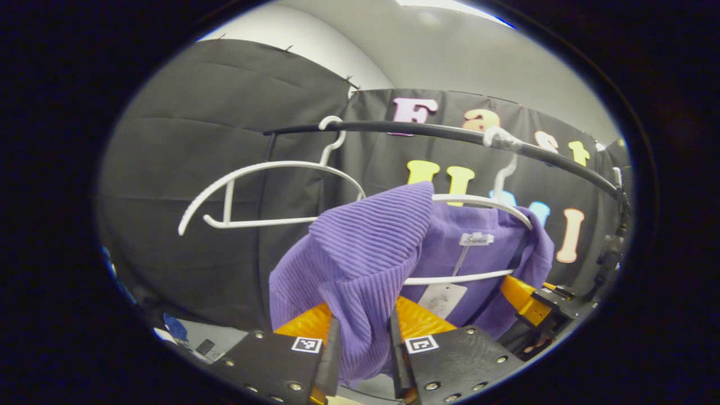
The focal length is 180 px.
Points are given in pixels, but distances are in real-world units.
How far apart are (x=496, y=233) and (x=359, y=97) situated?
1406 mm

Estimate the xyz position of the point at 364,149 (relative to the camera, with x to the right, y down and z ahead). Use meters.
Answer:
(0.023, -0.377, 1.027)

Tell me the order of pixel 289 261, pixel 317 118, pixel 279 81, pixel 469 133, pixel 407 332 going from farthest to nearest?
pixel 317 118 → pixel 279 81 → pixel 469 133 → pixel 289 261 → pixel 407 332

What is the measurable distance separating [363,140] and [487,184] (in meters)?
0.766

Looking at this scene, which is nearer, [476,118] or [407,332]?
[407,332]

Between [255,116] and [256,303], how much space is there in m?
1.226

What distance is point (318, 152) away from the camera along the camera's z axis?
1052 millimetres

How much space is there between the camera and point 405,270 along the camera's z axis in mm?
103

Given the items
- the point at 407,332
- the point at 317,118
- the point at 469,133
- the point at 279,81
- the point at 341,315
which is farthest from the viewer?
the point at 317,118

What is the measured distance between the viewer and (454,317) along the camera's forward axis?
175mm

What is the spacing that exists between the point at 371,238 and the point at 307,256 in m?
0.052

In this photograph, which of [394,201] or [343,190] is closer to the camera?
[394,201]

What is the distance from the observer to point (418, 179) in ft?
2.822

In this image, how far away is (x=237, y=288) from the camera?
73.5 cm

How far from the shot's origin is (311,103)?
3.134 feet

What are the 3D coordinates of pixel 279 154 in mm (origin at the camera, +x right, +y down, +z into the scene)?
(-435, -300, 847)

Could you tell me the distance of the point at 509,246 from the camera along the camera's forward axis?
0.179m

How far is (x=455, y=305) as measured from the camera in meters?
0.176

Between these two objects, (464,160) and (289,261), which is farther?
(464,160)

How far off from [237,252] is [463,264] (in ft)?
3.161

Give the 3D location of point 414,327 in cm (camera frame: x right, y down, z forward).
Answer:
(3.0, 7.8, 7.5)

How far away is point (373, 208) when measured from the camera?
0.390 ft

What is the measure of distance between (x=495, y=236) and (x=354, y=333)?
0.660 feet
